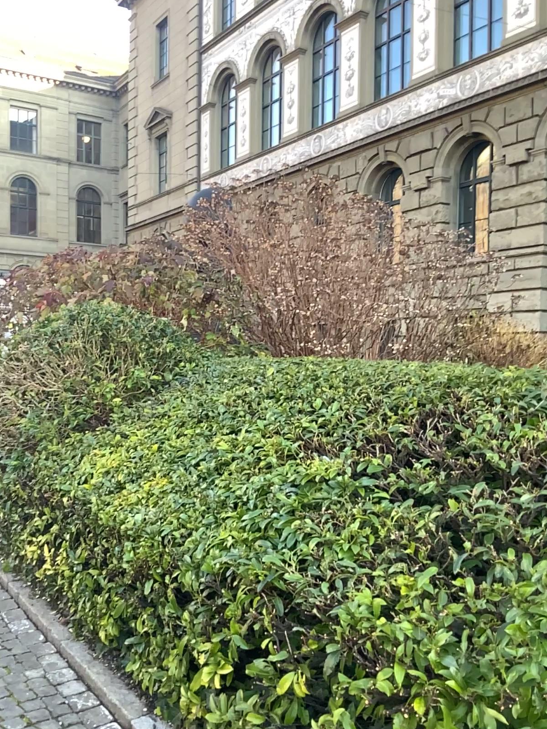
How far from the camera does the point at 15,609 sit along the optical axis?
175 inches

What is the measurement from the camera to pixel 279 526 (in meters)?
2.91

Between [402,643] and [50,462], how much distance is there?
3372 mm

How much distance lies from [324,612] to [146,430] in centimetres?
241

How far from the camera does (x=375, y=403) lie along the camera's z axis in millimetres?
3769

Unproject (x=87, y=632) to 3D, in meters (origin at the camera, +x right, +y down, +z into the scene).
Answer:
(-1.00, 1.45, 3.90)

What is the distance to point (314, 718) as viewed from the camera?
2.37 m

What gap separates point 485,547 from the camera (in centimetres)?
234

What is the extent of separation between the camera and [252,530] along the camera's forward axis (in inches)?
118

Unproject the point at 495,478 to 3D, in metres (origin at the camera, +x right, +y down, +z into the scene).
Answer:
(0.80, 0.42, 2.66)

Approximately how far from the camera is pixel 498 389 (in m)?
3.34

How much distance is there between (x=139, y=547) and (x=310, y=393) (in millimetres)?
1367

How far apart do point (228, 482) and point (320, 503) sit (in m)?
0.67

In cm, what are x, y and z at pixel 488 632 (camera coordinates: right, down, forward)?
(58, 72, 196)

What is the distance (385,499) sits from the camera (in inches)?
113

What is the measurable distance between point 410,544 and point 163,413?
8.67ft

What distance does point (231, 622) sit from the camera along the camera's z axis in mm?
2719
